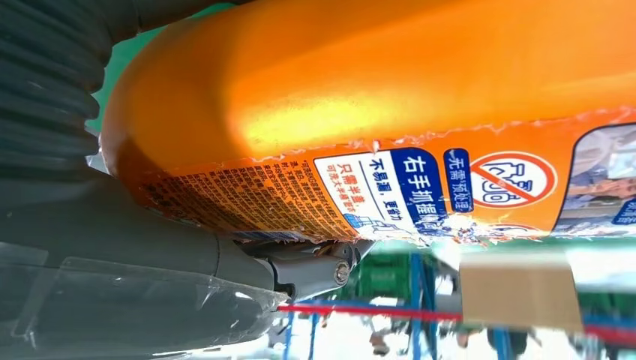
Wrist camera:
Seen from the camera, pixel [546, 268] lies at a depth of 614 mm.
